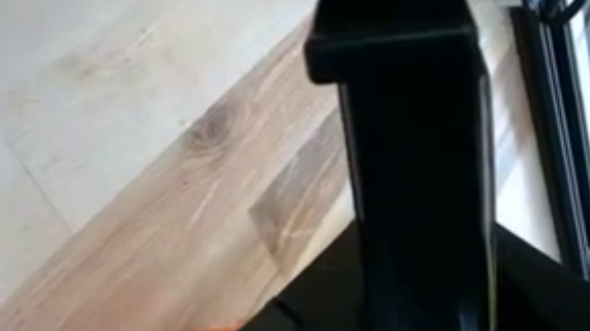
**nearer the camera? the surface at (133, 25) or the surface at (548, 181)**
the surface at (133, 25)

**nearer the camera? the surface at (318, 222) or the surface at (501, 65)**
the surface at (318, 222)

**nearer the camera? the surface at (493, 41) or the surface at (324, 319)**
the surface at (324, 319)

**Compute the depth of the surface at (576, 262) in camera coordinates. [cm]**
approx. 58.8 centimetres

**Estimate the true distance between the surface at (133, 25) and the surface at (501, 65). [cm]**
approx. 31.8 centimetres

